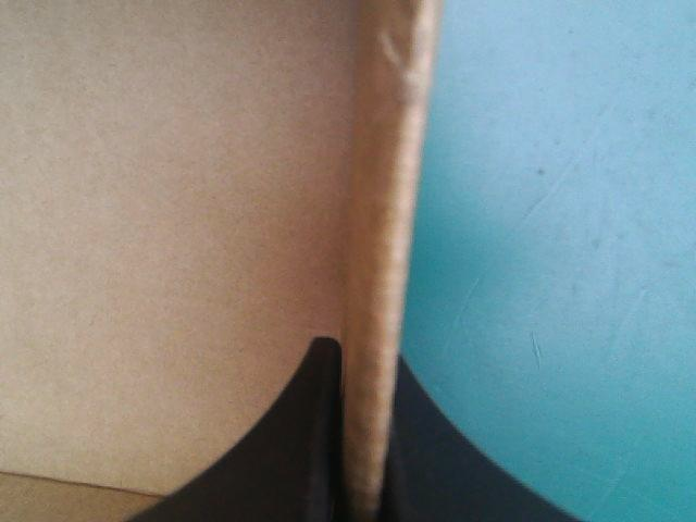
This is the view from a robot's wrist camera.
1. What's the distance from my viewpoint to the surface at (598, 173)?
Around 159 mm.
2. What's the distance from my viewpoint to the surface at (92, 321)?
Around 182 mm.
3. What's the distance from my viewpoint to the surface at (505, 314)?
Around 170 mm.
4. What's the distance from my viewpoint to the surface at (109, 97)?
Around 167 mm.
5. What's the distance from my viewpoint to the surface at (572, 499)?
Around 180 mm.
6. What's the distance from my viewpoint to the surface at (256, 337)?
Around 177 mm.
